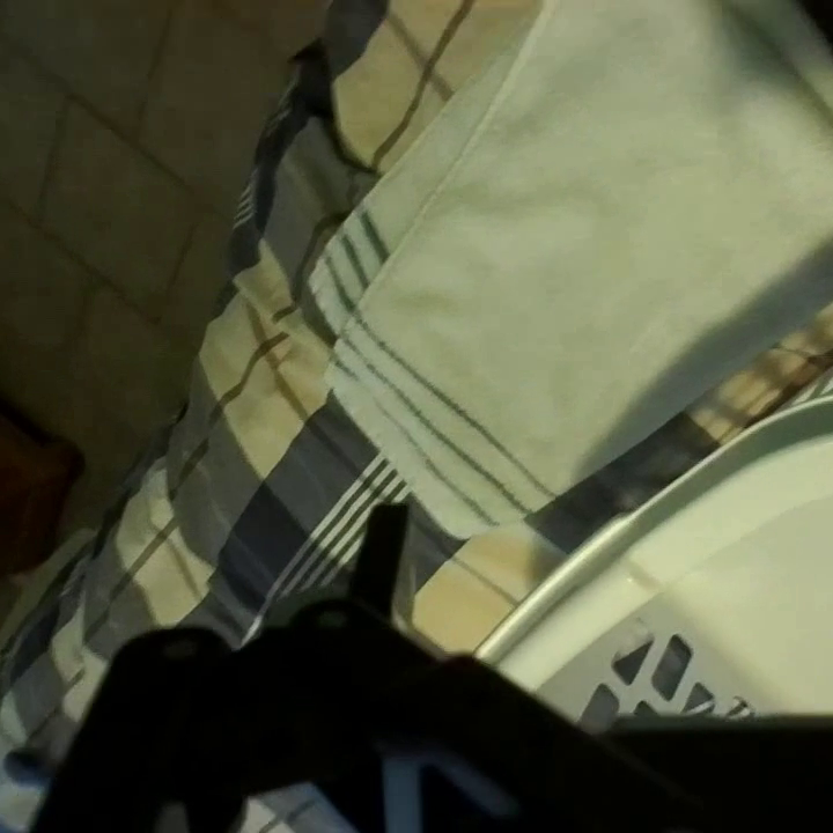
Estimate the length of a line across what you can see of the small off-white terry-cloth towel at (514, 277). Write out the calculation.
Real size: about 38.8 cm
Edge pixels: (340, 402), (830, 51)
Size in the image = sqrt((830 - 340)^2 + (402 - 51)^2) = 603 px
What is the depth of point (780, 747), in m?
0.093
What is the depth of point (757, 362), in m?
0.504
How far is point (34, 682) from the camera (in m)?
1.188
